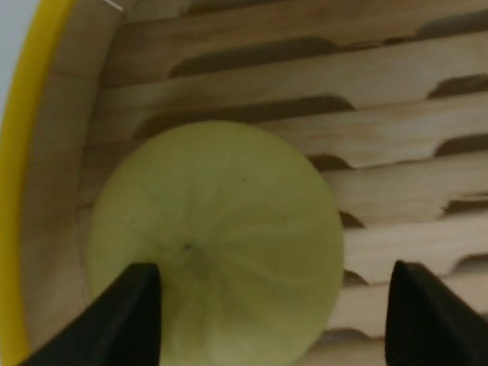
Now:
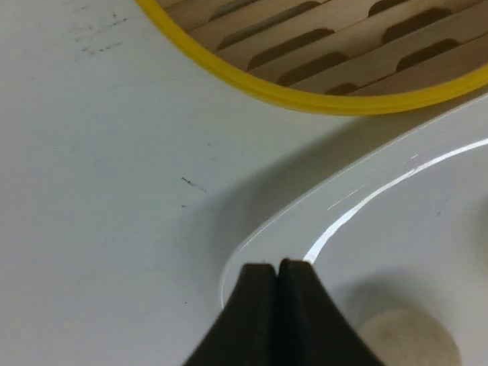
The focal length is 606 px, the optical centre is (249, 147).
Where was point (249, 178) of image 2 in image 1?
out of view
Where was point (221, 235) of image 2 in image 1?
out of view
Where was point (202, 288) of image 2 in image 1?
out of view
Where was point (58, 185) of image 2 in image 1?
out of view
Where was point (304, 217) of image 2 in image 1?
out of view
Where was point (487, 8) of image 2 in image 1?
out of view
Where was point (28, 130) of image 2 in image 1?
out of view
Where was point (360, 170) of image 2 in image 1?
out of view
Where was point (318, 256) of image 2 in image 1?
out of view
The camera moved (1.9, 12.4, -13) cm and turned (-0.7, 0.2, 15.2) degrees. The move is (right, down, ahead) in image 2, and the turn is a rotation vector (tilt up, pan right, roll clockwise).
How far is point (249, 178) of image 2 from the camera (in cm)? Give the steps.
In image 1: out of view, so can't triangulate
Depth ~ 31.4 cm
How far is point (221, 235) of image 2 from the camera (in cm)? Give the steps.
In image 1: out of view, so can't triangulate
Depth ~ 31.6 cm
